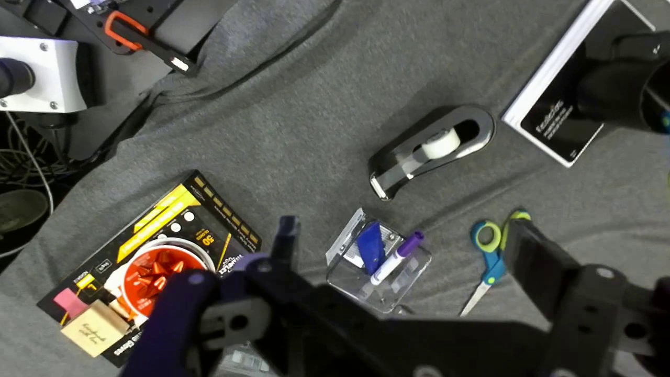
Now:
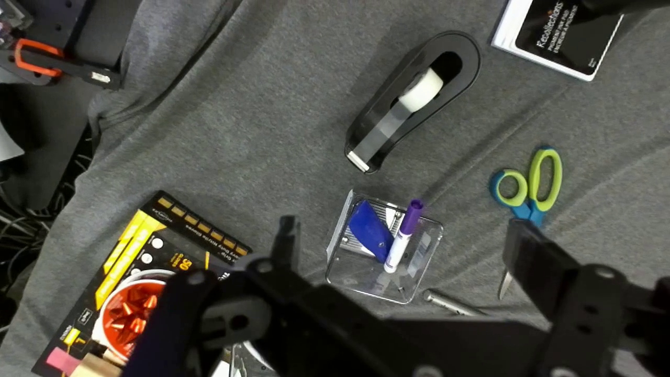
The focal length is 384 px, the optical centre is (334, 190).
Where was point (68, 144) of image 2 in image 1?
[124, 109]
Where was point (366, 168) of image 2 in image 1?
[383, 195]
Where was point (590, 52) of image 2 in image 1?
[574, 144]
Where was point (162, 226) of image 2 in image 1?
[197, 203]
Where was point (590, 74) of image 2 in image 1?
[570, 162]
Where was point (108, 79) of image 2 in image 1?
[186, 67]
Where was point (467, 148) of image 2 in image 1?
[461, 196]
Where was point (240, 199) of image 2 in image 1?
[263, 194]
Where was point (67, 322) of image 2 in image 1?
[85, 267]
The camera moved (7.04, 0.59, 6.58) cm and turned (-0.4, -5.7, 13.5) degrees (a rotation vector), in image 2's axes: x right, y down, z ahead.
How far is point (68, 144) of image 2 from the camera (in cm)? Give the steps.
In image 1: (124, 109)
Lens distortion: small
Corrected for the turn = (124, 109) rotated by (0.4, 5.7, -13.5) degrees = (158, 155)
Parallax in x = 158 − 68 = 90 px
Pixels from centre = 158 − 334 = -176 px
Depth = (focal length × move right − pixels from centre × move ahead) ÷ parallax = (384 × 7.04 − (-176) × 6.58) ÷ 90 = (2703.36 − (-1158.08)) ÷ 90 = 3861.44 ÷ 90 = 42.9 cm
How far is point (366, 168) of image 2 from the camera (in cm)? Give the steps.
In image 1: (383, 195)
Lens distortion: small
Corrected for the turn = (383, 195) rotated by (0.4, 5.7, -13.5) degrees = (422, 176)
Parallax in x = 422 − 366 = 56 px
Pixels from centre = 422 − 334 = 88 px
Depth = (focal length × move right − pixels from centre × move ahead) ÷ parallax = (384 × 7.04 − 88 × 6.58) ÷ 56 = (2703.36 − 579.04) ÷ 56 = 2124.32 ÷ 56 = 37.9 cm
